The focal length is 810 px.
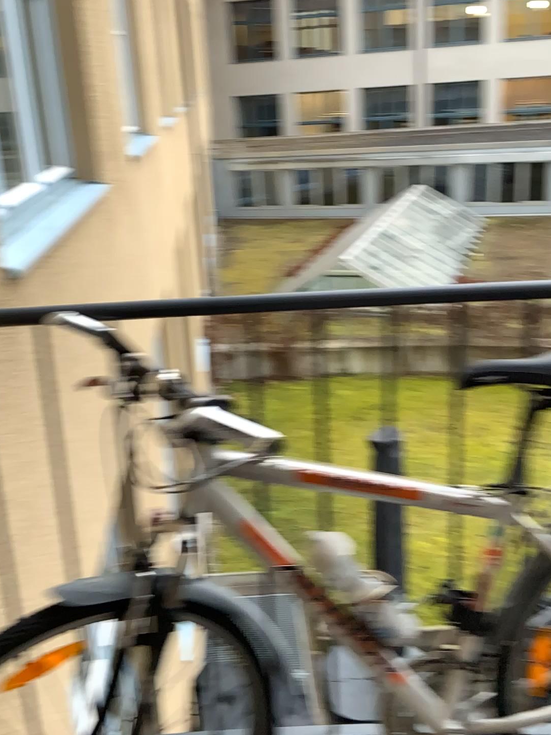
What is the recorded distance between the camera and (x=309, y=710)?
5.80ft

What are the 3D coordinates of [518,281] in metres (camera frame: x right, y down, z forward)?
(0.45, -0.16, 1.50)

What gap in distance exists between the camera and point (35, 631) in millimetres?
1226

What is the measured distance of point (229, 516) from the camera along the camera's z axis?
1.30 metres

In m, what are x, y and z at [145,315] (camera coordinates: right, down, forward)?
(-0.23, -0.09, 1.42)

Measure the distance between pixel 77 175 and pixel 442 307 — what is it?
2713 mm

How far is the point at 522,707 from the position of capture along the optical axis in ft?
4.95

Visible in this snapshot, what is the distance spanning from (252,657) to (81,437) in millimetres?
1718

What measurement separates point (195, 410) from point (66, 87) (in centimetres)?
304

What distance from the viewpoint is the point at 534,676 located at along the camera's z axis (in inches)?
61.6

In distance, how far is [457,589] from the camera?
4.67ft

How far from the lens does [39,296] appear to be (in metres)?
2.91

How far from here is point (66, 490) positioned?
2796 millimetres

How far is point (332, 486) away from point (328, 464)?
0.04 m

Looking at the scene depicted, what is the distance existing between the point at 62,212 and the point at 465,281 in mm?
1685

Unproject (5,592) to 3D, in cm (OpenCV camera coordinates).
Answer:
(-61, 51, 186)

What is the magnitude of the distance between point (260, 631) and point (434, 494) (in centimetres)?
39

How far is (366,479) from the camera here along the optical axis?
1.31 m
